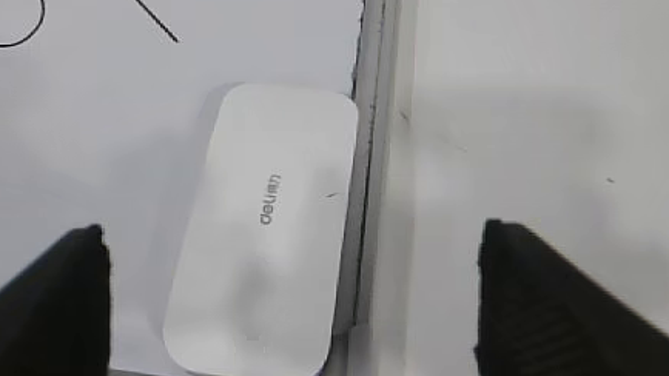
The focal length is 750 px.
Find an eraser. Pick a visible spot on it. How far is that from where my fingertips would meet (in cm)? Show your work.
Where the fingertips would meet: pixel (290, 273), depth: about 12.1 cm
Eraser: pixel (264, 236), depth: about 29.5 cm
Ahead = object depth - fingertip depth = 29.5 - 12.1 = 17.4 cm
Right of the fingertips: about -1.2 cm
Down from the fingertips: about 2.2 cm
Total distance = sqrt(ahead^2 + right^2 + down^2) = sqrt(17.4^2 + (-1.2)^2 + 2.2^2) = 17.6 cm
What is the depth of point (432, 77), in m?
0.40
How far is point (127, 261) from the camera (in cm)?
32.5
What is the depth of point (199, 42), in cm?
39.7
